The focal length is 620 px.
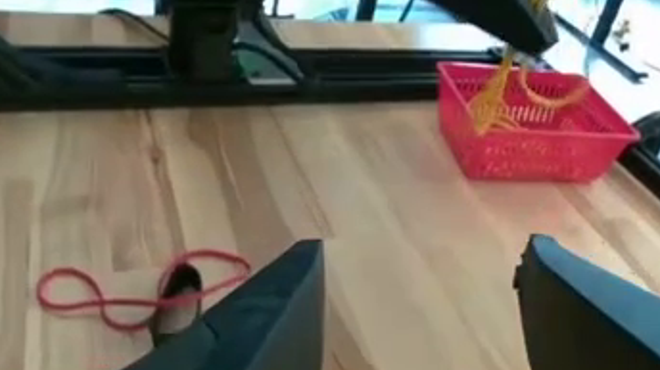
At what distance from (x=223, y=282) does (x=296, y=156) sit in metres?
0.148

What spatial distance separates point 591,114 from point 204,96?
348 millimetres

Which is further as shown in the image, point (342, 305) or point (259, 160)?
point (259, 160)

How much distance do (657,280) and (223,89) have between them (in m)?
0.374

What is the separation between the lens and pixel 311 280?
0.287ft

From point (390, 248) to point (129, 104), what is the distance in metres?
0.246

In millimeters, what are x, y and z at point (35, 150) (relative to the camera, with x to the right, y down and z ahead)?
(-209, -25, 455)

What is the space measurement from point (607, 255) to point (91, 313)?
35.7 cm

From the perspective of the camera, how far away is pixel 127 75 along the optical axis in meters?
0.525

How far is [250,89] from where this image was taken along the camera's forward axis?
21.32 inches

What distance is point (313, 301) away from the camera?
0.295 ft

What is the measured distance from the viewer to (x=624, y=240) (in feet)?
1.568

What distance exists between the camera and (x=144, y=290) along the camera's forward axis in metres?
0.368

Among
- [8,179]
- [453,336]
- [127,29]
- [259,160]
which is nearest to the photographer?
[453,336]

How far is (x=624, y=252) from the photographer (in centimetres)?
46.7

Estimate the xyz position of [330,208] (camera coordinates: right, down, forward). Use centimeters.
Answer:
(0.1, 1.6, 45.5)

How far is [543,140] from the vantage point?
490 millimetres

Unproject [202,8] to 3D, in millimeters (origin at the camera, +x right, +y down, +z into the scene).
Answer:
(-100, -139, 491)

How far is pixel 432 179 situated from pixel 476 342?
16.4 centimetres

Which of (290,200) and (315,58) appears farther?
(315,58)

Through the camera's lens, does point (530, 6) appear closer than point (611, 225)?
Yes

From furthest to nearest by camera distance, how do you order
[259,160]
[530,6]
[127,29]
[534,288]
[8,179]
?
1. [127,29]
2. [259,160]
3. [8,179]
4. [530,6]
5. [534,288]

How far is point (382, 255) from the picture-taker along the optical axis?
16.63 inches
